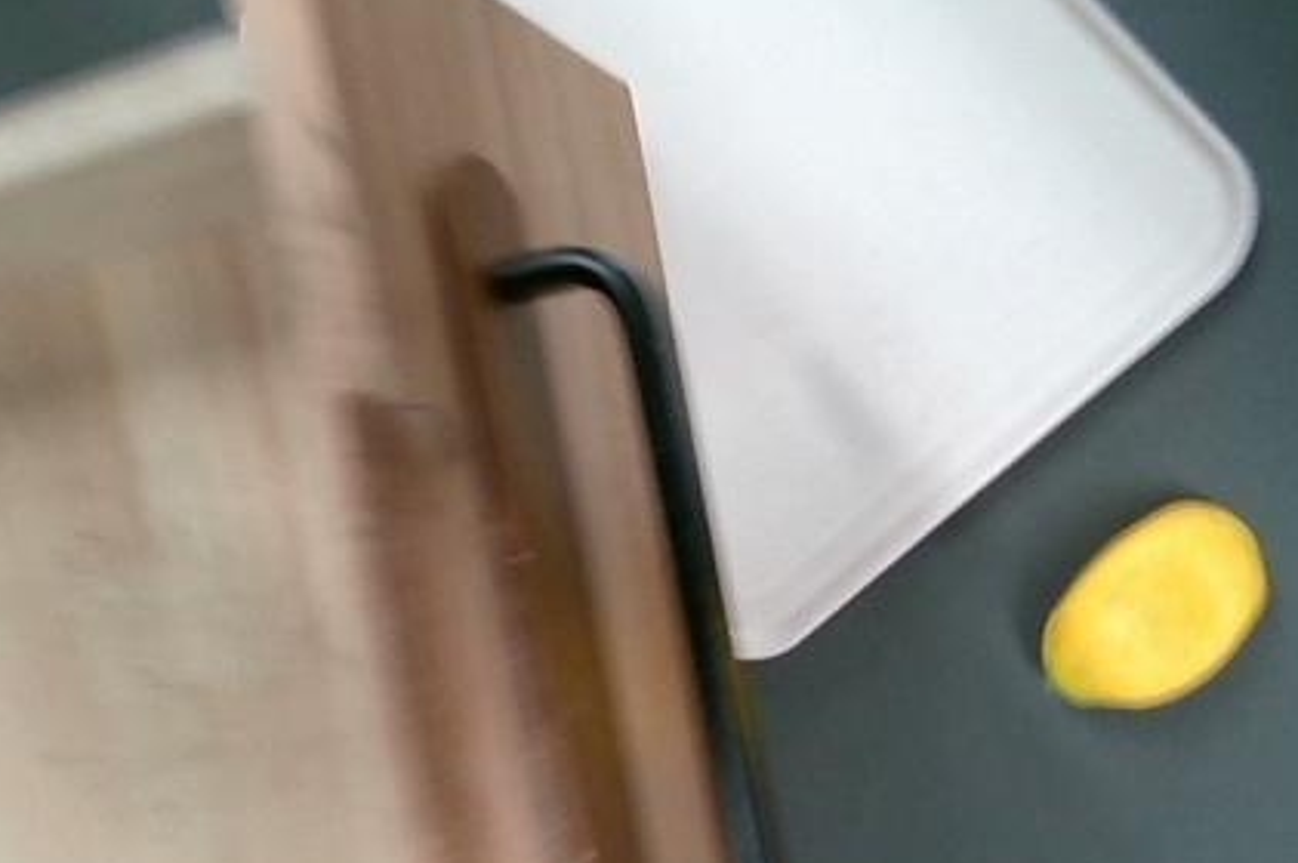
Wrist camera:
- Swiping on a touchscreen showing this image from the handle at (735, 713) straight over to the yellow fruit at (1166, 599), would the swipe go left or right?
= right
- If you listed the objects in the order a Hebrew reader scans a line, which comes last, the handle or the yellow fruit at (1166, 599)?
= the handle
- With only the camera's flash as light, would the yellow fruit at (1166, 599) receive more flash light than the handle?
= no
